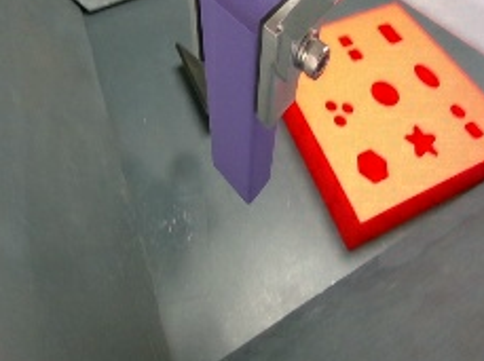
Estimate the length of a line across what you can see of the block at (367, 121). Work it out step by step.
Physical span: about 23.6 cm
Edges: (303, 155), (462, 72)
Span in pixels = sqrt((462 - 303)^2 + (155 - 72)^2) = 179 px
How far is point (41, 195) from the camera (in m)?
0.314
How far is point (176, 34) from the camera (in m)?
0.569
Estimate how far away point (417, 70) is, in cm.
44.3
